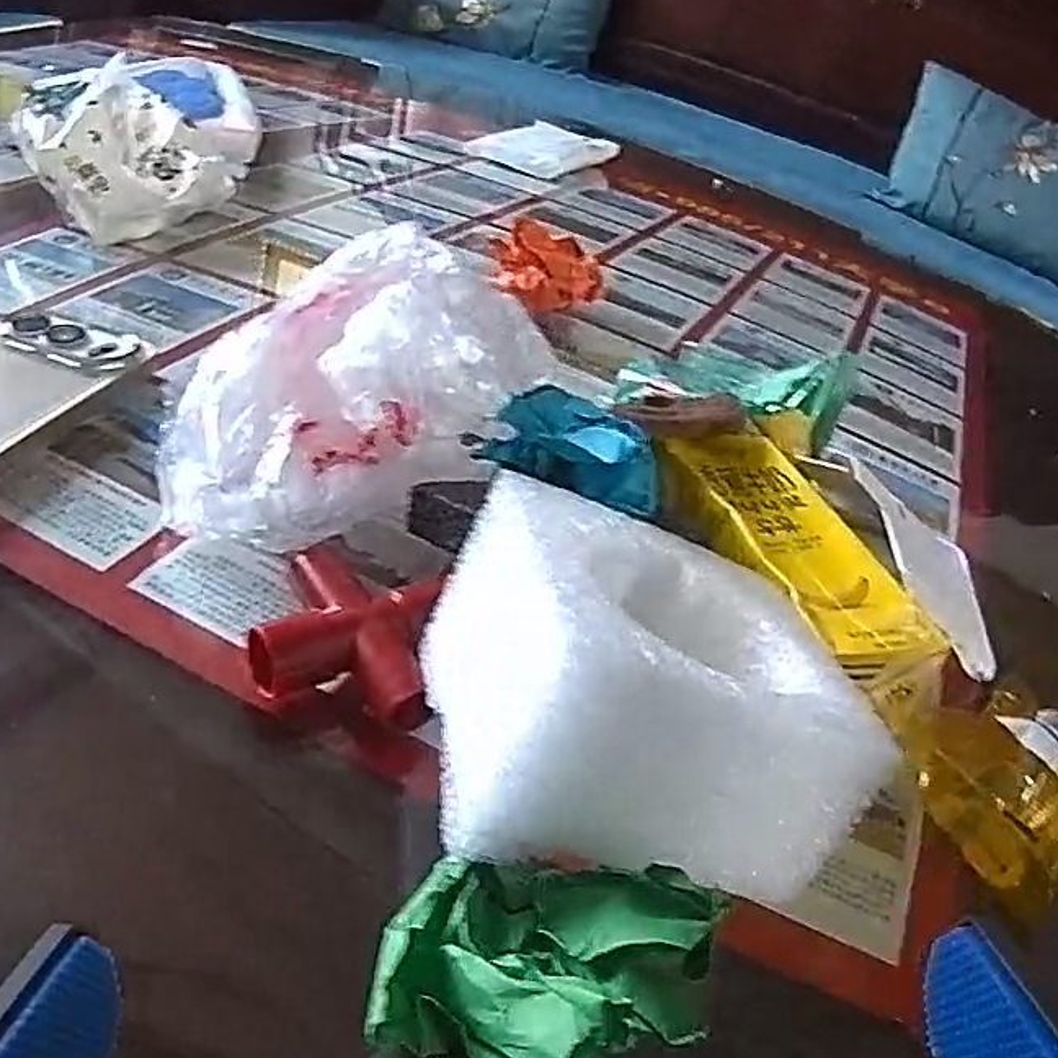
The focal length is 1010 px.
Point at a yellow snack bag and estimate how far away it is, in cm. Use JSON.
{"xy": [1017, 804], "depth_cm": 21.8}
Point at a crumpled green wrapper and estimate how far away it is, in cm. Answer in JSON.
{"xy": [544, 983], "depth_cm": 17.0}
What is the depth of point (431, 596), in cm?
27.2
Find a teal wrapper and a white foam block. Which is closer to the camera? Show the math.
Teal wrapper: at (577, 436), depth ≈ 26.8 cm
White foam block: at (650, 706), depth ≈ 18.4 cm
Depths: 18.4 < 26.8
Closer to the camera: white foam block
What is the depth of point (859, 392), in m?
0.530
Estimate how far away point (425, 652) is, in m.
0.253
